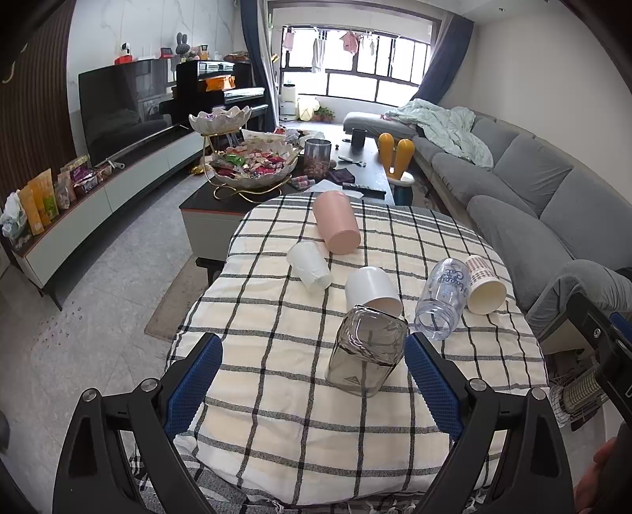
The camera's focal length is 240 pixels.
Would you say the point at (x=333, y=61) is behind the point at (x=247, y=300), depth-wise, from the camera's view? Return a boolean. true
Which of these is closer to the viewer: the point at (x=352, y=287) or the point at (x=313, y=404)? point at (x=313, y=404)
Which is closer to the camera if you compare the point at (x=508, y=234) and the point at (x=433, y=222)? point at (x=433, y=222)
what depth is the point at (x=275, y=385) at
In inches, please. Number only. 9.8
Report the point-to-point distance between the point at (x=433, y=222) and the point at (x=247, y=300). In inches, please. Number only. 18.2
